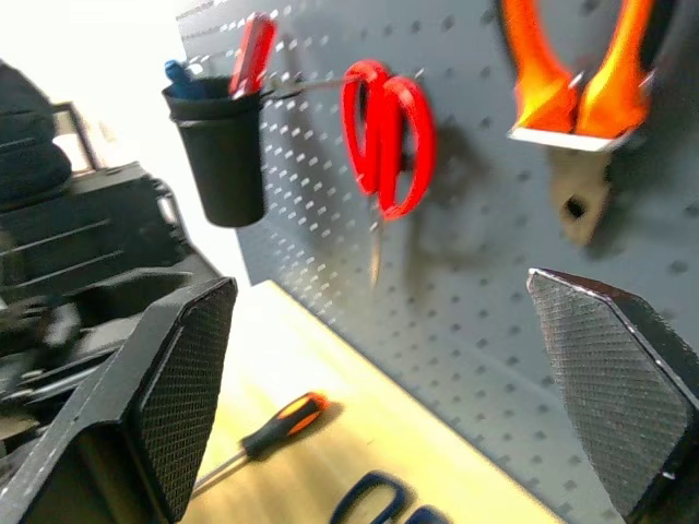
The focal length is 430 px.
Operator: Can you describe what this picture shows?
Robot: Two black gripper fingers frame a grey pegboard holding red scissors, orange-handled pliers and a black cup, with a screwdriver and a dark blue-handled tool on the wooden surface below.
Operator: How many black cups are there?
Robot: One
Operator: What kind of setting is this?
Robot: It is a work area with a light wooden tabletop beside a grey pegboard.
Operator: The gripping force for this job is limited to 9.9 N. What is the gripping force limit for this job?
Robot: 9.9 N
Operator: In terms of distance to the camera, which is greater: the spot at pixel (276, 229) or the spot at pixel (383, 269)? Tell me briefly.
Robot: The farther one is the spot at pixel (276, 229).
